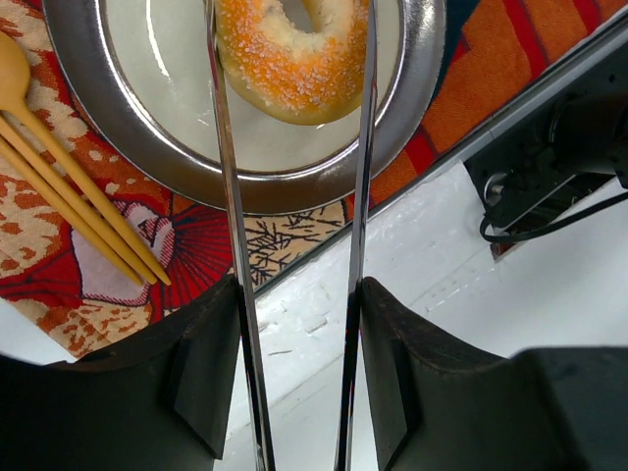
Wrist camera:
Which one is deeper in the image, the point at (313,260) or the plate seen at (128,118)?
The point at (313,260)
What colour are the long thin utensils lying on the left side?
They are a yellowish-orange colour.
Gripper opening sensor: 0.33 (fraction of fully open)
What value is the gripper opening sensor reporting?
0.33 of fully open
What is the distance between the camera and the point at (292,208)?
0.250 meters
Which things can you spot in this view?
Bagel, metal-rimmed dish, spoon, sticks, patterned cloth, gripper, black device with cable
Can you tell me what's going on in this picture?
A gripper's two long metal fingers reach over a bagel on a round dish, which sits on a colourful patterned cloth beside some utensils and a white surface.
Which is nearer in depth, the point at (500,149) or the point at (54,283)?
The point at (54,283)
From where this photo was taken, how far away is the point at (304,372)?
0.320 meters
